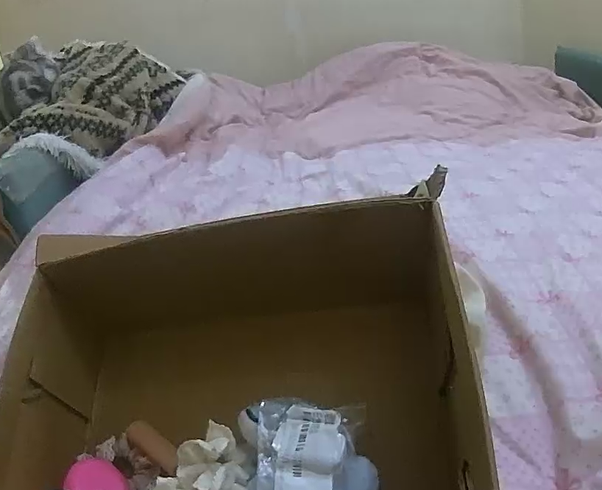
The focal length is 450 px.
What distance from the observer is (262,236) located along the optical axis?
289mm

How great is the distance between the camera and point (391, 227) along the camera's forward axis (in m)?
0.282

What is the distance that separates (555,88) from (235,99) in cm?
98.8

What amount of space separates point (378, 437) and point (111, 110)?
86.6 cm

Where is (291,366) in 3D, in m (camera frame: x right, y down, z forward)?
(-0.007, 0.088, 0.319)

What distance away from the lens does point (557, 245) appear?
0.486 m

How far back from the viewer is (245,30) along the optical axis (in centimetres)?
160.5

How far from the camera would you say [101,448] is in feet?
0.893

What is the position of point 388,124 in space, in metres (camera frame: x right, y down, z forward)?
(0.223, -0.318, 1.132)

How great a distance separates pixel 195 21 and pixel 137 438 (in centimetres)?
165.9

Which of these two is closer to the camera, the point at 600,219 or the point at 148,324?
the point at 148,324

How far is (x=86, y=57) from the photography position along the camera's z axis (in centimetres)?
107.6

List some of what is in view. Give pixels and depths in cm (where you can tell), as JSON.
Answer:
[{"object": "tan roll", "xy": [151, 441], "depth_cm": 28.0}, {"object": "open cardboard box", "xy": [253, 268], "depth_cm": 31.2}, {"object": "cream scrunchie", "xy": [213, 468], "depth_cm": 21.4}, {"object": "pink round toy", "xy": [96, 488], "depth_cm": 23.4}, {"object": "clear bag", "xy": [309, 471]}]

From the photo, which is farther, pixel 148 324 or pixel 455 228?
pixel 455 228

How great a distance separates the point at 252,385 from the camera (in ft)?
1.032

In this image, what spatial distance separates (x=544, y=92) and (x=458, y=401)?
1296 millimetres

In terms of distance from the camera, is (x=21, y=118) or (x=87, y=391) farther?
(x=21, y=118)

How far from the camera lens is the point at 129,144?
87.7 centimetres
